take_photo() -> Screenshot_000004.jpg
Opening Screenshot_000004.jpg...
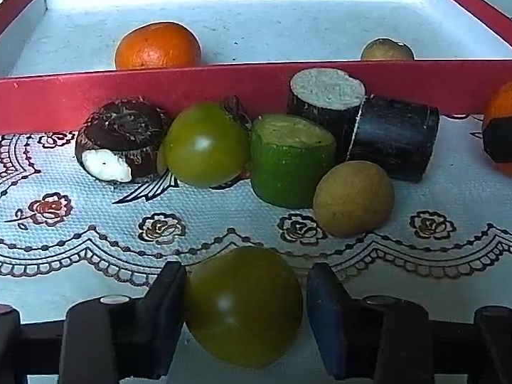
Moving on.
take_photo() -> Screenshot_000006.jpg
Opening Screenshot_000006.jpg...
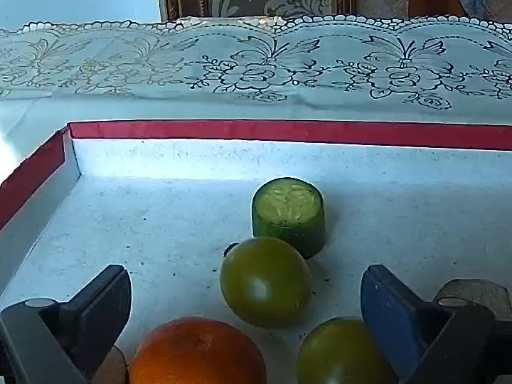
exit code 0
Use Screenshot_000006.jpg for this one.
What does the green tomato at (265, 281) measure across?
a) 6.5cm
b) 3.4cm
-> b
